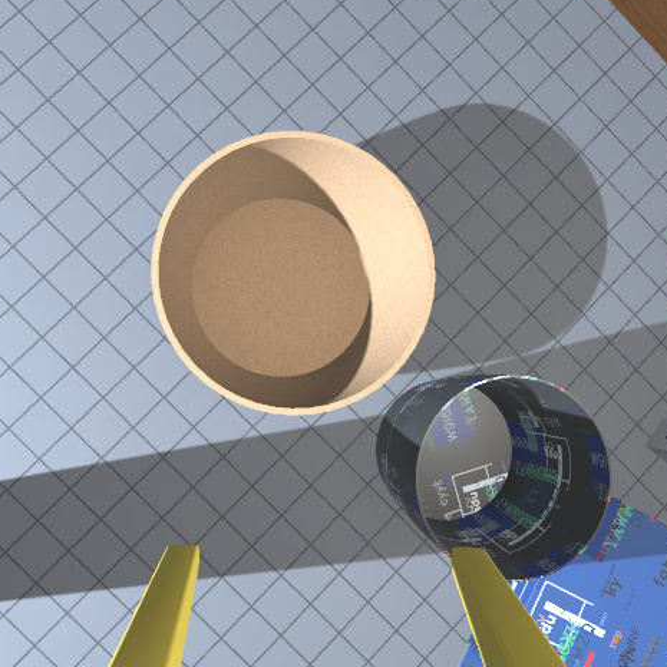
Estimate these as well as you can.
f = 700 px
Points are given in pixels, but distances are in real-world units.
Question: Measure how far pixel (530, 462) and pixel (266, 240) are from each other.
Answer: 27 cm

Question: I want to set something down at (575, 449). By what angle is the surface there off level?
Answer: 89°

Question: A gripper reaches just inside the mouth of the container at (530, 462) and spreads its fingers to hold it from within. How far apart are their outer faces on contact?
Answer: 12 cm

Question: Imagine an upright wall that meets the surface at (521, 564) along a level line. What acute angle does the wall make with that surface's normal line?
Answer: 89°

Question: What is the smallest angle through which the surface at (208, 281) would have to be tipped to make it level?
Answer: 0°

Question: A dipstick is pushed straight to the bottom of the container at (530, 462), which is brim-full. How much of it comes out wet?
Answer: 13 cm

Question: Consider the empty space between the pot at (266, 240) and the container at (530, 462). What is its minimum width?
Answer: 3 cm

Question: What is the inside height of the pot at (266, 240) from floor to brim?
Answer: 10 cm

